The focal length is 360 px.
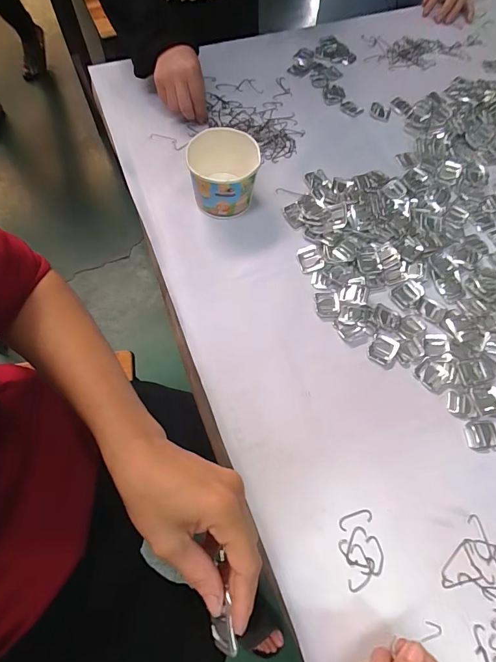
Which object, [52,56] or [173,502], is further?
[52,56]

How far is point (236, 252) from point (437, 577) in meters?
0.415

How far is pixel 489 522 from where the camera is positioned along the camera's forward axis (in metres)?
0.359

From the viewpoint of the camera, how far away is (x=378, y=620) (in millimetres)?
320

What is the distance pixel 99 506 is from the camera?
18.57 inches

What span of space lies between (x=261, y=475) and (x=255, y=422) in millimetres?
53

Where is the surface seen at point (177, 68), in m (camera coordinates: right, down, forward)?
(-0.098, -0.366, 0.506)

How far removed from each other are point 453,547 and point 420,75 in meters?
0.766

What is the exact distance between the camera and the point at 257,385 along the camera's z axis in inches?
15.82

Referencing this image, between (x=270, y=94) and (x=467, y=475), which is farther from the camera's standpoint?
(x=270, y=94)

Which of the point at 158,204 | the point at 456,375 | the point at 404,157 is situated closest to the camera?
the point at 456,375

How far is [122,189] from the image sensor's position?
1849mm

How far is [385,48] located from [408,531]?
0.850 metres

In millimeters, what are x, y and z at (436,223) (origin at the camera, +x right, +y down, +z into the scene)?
(267, -152, 510)

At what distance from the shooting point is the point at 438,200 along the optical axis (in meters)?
0.527

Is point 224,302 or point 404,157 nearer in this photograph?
point 224,302

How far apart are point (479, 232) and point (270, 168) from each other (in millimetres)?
319

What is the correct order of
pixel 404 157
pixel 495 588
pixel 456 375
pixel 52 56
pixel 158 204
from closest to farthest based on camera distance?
pixel 495 588 → pixel 456 375 → pixel 158 204 → pixel 404 157 → pixel 52 56

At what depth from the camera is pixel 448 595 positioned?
331 millimetres

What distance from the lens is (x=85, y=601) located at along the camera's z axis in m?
0.423

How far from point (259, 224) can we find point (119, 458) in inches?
14.37

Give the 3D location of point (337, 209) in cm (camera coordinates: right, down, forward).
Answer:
(12.5, -16.9, 50.1)

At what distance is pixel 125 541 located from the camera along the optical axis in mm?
470
